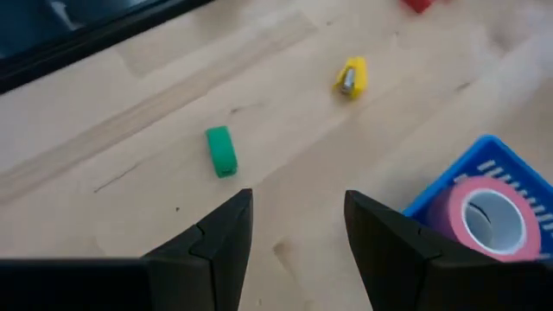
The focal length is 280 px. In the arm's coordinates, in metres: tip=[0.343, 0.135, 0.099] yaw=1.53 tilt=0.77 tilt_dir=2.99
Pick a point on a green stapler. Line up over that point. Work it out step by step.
Green stapler: pixel (221, 150)
Going straight down, the gripper lands at: (272, 238)
Offset right in the picture ≈ -0.040 m
Offset up in the picture ≈ 0.060 m
Picture right, in the arm's axes = (cos(yaw), sin(yaw)) = (cos(1.53), sin(1.53)) = (0.041, 0.999)
Picture up, in the arm's axes = (-sin(yaw), cos(yaw)) = (-0.999, 0.041)
Move = offset right × picture right + offset up × picture up = -0.040 × (0.041, 0.999) + 0.060 × (-0.999, 0.041) = (-0.062, -0.038) m
Goal = tip + move = (0.343, 0.135) + (-0.062, -0.038) = (0.281, 0.097) m
Distance to move = √((-0.062)² + (-0.038)²) = 0.073 m
Already lined up (within 0.02 m)? 0.073 ≥ 0.02, so no
